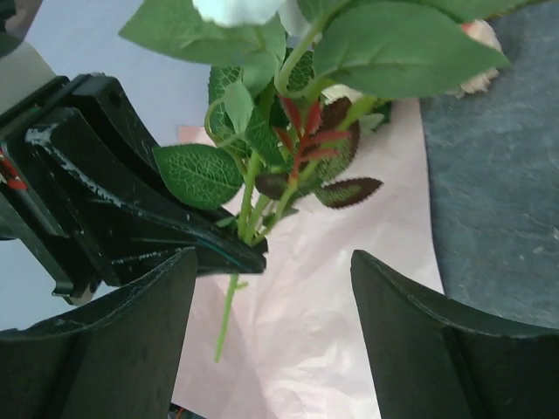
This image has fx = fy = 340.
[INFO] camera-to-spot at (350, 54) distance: 12.2 cm
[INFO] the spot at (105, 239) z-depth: 16.6 cm
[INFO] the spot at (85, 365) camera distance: 6.3 cm
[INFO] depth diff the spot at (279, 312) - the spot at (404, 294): 35.8 cm
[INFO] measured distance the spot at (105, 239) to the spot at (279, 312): 32.1 cm
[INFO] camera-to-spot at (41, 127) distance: 12.7 cm
